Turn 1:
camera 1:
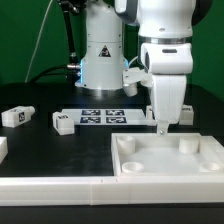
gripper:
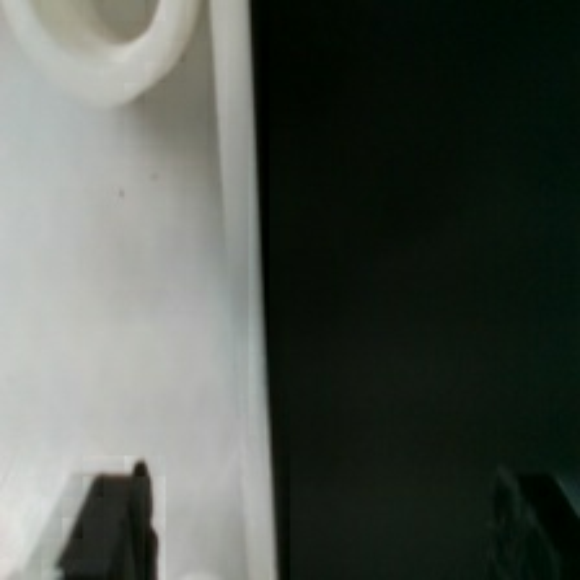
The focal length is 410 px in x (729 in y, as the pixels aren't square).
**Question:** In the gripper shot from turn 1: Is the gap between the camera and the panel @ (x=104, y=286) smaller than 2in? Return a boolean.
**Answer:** false

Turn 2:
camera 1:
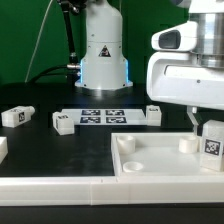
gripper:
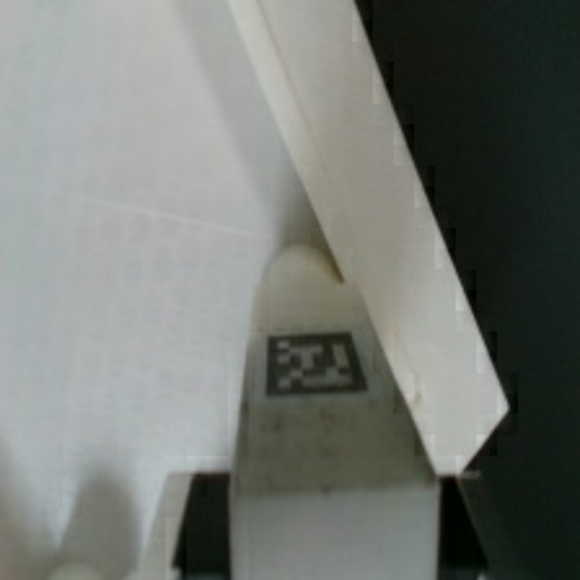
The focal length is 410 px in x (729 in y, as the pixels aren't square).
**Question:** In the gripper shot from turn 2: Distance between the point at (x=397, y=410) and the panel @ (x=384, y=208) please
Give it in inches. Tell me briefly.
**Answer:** About 2.0in, straight-line.

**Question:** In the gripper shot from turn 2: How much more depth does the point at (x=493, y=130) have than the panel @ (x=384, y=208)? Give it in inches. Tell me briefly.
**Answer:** Around 1.0in, I think.

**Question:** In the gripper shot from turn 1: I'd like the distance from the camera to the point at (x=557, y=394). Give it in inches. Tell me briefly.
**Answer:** 4.9in from the camera.

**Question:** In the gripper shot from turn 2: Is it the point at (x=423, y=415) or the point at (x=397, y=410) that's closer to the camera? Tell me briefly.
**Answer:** The point at (x=397, y=410), it seems.

